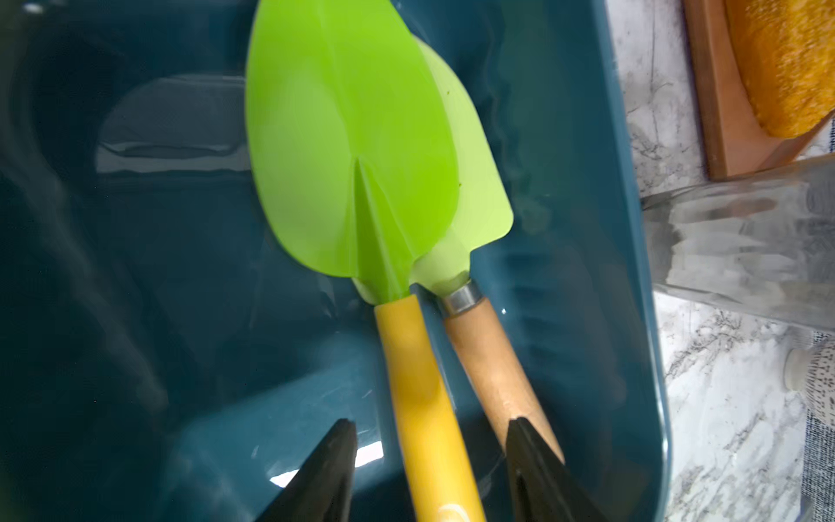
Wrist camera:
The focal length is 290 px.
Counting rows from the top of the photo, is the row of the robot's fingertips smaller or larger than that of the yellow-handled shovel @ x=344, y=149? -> larger
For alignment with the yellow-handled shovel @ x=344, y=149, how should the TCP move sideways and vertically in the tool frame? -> 2.6 cm to the left, 7.7 cm up
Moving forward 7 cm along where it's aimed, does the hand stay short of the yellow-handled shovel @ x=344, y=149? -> no
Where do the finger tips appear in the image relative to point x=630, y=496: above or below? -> above
